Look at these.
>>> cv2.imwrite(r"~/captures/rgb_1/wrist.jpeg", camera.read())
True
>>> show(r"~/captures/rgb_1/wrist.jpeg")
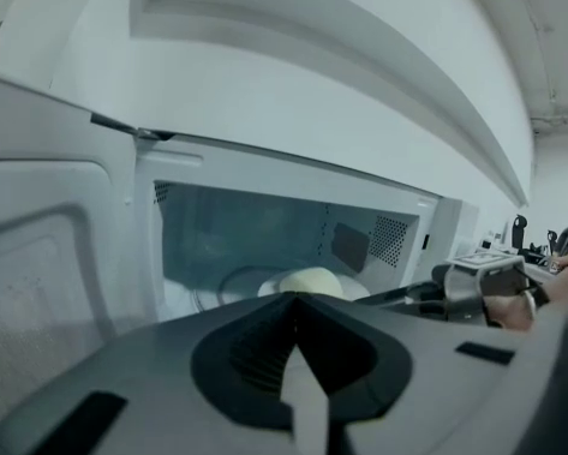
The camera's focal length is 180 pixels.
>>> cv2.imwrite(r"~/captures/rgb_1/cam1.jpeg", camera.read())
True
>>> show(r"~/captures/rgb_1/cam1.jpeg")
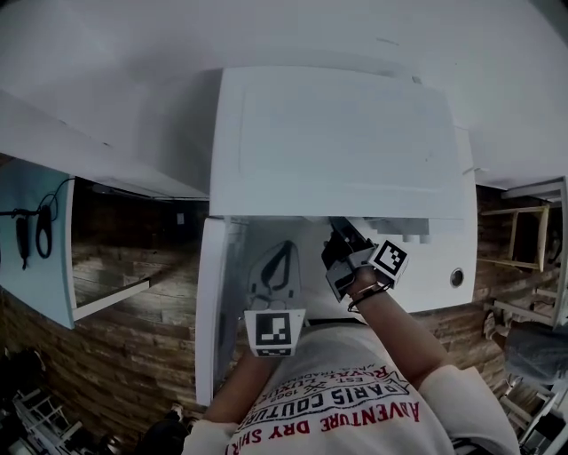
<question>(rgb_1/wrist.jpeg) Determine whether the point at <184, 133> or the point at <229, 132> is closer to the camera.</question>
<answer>The point at <184, 133></answer>
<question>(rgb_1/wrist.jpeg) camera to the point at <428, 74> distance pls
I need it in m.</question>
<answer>0.396 meters</answer>
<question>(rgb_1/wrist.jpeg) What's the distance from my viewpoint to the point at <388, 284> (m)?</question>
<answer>0.238 meters</answer>
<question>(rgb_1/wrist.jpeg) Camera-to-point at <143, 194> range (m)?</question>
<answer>0.109 meters</answer>
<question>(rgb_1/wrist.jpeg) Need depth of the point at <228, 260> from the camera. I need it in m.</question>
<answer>0.384 meters</answer>
